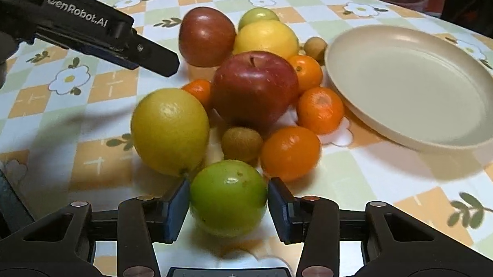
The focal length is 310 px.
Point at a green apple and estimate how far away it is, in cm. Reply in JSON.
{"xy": [228, 197], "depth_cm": 13.0}
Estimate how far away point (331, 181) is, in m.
0.205
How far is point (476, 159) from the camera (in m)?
0.197
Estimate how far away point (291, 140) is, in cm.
19.3
